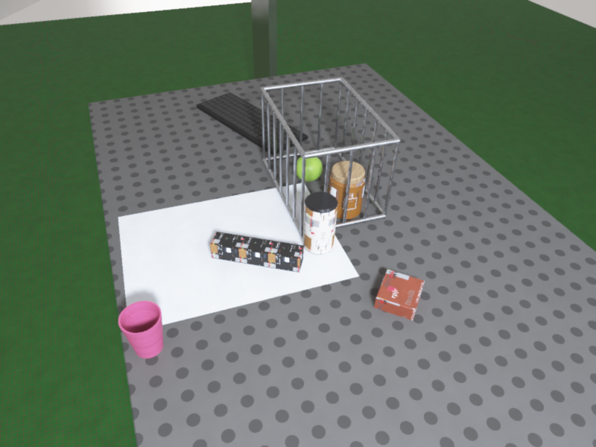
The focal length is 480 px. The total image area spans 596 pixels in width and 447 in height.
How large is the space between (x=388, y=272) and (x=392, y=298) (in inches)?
2.57

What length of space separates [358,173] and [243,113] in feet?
1.751

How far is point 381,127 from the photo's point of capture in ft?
4.619

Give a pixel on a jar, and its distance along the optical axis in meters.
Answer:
(340, 188), 1.027 meters

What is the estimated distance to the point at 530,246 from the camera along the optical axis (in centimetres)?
103.5

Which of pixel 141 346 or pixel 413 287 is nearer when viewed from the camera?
pixel 141 346

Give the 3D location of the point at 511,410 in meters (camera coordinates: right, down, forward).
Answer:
(0.336, 0.294, 0.749)

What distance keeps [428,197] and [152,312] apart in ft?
2.291

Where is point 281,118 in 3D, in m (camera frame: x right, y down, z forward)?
(-0.035, -0.222, 1.006)

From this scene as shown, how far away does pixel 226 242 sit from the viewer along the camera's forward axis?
0.965 m

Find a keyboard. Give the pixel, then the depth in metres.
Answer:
(245,120), 1.388 metres

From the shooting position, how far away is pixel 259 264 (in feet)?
3.173

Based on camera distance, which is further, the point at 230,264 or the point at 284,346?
the point at 230,264

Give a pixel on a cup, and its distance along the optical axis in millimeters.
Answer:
[141, 322], 813 millimeters

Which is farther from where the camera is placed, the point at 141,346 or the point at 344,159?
the point at 344,159

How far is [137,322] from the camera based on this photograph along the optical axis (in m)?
0.808

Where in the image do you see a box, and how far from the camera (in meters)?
(257, 252), 0.946 meters

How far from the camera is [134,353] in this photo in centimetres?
81.0

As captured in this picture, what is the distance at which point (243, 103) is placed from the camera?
1.464 metres

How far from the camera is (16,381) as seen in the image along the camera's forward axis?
1.734m

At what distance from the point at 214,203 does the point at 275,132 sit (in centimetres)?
21.8
